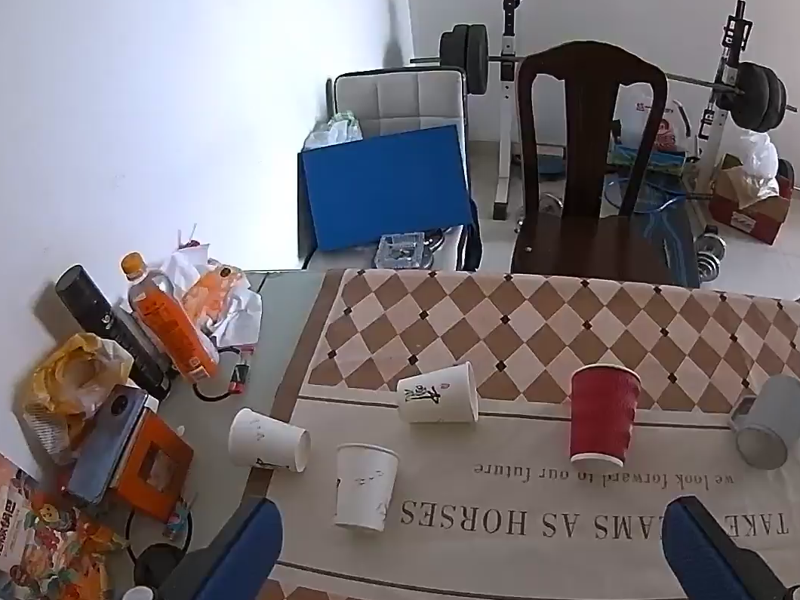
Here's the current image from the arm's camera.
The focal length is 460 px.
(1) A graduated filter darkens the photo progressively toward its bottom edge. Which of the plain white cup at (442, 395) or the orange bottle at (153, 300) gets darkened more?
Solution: the plain white cup
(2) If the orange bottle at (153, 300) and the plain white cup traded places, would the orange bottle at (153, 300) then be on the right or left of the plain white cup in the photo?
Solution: right
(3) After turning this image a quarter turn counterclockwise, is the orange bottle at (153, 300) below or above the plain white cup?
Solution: below
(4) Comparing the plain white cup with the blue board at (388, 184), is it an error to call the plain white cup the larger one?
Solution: yes
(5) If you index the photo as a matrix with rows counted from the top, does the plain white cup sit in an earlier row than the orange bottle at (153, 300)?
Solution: no
